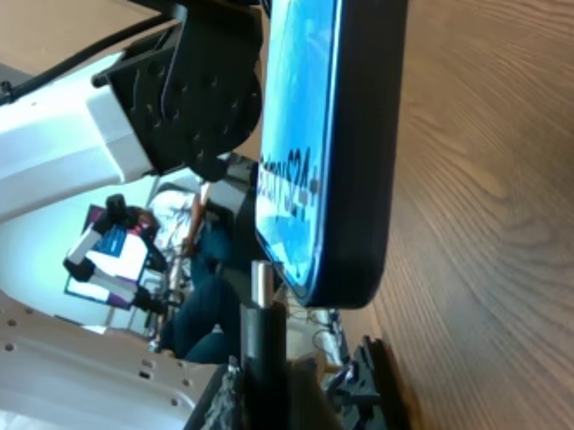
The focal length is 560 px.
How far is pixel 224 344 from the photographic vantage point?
208.7 centimetres

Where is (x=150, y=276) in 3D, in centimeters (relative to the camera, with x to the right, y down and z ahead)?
(-67.4, 30.1, 277.9)

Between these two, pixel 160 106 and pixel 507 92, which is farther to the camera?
pixel 507 92

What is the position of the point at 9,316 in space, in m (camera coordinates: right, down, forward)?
(-0.178, 0.065, 0.360)

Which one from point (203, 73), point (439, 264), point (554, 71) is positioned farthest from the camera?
point (439, 264)

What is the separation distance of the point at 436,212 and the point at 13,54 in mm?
633

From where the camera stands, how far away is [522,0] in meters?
0.525

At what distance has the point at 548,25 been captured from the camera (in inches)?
18.60

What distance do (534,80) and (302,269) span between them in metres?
0.468

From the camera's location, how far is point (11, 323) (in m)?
0.360

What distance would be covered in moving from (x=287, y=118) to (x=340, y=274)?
3.0 centimetres

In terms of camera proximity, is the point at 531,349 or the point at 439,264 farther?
the point at 439,264

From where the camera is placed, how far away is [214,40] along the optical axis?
0.244 meters

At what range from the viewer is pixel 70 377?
0.356 meters

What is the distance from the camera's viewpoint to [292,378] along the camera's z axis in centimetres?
8.5

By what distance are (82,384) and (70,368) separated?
1.2 cm

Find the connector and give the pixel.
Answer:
(262, 335)

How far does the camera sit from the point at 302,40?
0.239 ft
